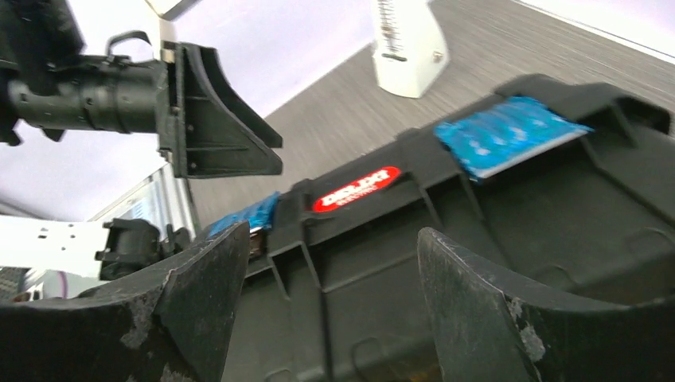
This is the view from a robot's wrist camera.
How far does the camera sit from the spot at [466, 82]?

That's 0.564 meters.

Compute the depth of the spot at [628, 192] in camera coordinates.

It's about 0.196 meters away.

Distance from camera to the spot at [489, 39] minus distance to the spot at [150, 298]: what is it?

0.522 meters.

depth of the spot at [326, 83]

0.702 meters from the camera.

